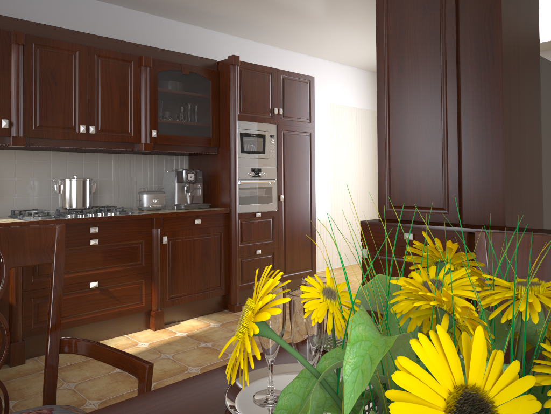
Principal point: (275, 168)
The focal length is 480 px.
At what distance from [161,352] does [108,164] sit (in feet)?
5.13

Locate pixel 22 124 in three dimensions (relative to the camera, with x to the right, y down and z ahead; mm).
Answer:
(-1537, -268, 2893)

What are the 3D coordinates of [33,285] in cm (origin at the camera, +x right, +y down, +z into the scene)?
(-142, 68, 280)

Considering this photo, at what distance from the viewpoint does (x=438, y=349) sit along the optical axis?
235 mm

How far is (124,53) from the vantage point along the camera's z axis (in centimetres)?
335

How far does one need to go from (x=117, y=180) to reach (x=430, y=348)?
3790 millimetres

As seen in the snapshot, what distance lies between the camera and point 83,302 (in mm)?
2997

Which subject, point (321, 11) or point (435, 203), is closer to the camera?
point (435, 203)

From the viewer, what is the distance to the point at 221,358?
277 cm

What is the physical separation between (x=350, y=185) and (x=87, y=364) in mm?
3858

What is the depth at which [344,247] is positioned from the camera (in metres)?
5.76

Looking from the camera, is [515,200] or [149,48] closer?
[515,200]

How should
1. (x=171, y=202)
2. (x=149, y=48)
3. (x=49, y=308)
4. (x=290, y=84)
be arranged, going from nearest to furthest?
(x=49, y=308) → (x=149, y=48) → (x=171, y=202) → (x=290, y=84)

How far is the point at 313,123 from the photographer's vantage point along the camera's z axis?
14.9ft

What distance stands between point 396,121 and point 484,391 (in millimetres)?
2662

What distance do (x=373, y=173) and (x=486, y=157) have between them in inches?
150

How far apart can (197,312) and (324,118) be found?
9.25ft

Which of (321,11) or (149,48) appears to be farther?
(321,11)

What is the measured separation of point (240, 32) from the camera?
14.9ft

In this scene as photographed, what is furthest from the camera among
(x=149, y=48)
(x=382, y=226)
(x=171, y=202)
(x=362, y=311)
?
(x=171, y=202)

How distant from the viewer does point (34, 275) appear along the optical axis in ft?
9.22

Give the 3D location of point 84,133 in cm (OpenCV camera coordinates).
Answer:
(-126, -23, 314)

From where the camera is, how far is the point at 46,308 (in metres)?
2.84
